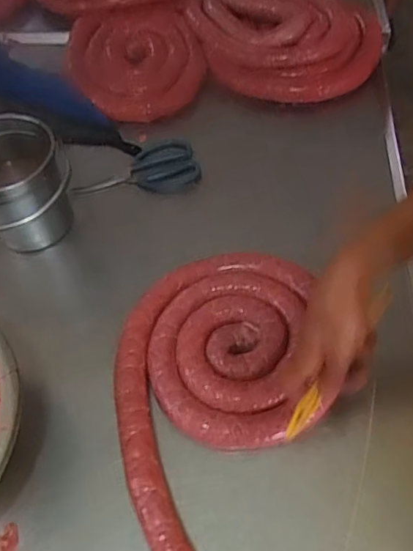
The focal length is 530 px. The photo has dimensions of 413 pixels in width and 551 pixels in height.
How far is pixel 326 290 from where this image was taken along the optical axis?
47.9 cm

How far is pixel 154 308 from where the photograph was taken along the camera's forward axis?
0.646 m

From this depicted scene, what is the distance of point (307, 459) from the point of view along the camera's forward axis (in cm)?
56.5

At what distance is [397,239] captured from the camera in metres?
0.454

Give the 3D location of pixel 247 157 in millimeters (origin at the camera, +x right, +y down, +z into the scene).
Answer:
(65, -188, 854)

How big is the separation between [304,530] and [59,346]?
1.388 feet

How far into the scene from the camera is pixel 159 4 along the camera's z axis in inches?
40.39

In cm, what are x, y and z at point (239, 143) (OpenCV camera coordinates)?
(5.5, -21.4, 86.6)

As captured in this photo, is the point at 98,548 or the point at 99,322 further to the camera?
the point at 99,322

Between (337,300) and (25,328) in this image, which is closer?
(337,300)

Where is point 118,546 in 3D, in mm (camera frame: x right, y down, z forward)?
(-86, 265, 523)

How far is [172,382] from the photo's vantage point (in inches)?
23.15

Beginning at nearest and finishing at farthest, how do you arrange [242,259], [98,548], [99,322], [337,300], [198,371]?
[337,300], [98,548], [198,371], [242,259], [99,322]

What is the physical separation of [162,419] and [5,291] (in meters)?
0.307

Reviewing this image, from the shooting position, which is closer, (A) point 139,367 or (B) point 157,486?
(B) point 157,486

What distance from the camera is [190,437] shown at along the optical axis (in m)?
0.570

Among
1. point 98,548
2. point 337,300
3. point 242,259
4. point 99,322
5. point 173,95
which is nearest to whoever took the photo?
point 337,300

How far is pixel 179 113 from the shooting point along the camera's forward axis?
887mm

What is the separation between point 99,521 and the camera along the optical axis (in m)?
0.536

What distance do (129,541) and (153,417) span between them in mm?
121

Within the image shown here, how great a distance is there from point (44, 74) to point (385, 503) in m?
0.873

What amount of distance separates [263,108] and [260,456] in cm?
57.2

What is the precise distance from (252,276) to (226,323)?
7.4 cm
